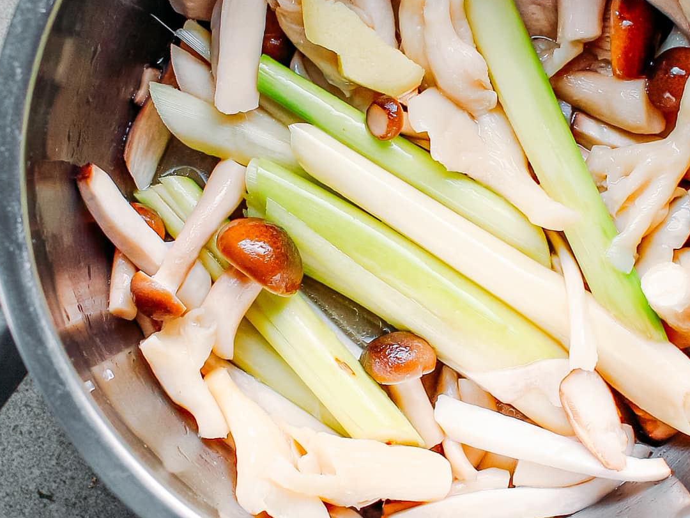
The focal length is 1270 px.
distance camera the green lemongrass piece located at (523, 85)
about 30.5 cm
Need to know how long the beech mushroom located at (189, 242) is before moving on.
about 4.2 cm
Give me a length estimate for the brown mushroom cap located at (262, 254).
about 2.2 cm
Measure the straight-line distance from the brown mushroom cap located at (262, 254) to the green lemongrass piece located at (523, 85).
about 7.4 cm
How much distance lies between the beech mushroom located at (189, 242) and the sliced mushroom located at (651, 172), point to point?
about 11.1 cm
